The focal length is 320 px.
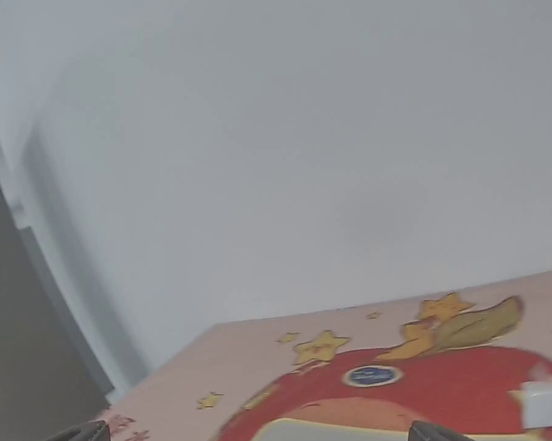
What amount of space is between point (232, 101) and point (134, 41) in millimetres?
291

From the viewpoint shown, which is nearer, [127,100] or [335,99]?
[335,99]

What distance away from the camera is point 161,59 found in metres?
0.566

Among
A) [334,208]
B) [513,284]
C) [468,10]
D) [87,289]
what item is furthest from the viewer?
[87,289]

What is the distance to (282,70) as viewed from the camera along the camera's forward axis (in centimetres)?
46.1

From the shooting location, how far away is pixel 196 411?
0.364 metres

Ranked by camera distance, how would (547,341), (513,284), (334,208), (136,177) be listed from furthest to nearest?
(136,177) > (334,208) > (513,284) > (547,341)

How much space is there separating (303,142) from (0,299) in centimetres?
80.9

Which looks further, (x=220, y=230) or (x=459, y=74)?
(x=220, y=230)

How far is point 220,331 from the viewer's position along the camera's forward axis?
0.631 m

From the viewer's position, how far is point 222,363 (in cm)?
48.1

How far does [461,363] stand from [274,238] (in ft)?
1.161

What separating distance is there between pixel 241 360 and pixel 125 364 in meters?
0.820

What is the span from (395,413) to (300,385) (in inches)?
5.22

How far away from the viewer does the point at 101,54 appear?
0.646 metres

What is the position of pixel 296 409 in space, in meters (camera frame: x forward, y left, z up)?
(0.299, -0.024, -0.199)

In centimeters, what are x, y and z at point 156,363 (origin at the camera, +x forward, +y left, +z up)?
(89.5, 37.8, -44.5)

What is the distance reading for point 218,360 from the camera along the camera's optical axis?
1.630 ft

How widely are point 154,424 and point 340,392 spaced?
0.863ft

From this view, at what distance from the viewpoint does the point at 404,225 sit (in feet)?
1.416

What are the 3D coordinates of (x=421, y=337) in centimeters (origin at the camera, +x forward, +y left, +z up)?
(33.8, -17.4, -13.3)

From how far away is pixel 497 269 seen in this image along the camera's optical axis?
375mm
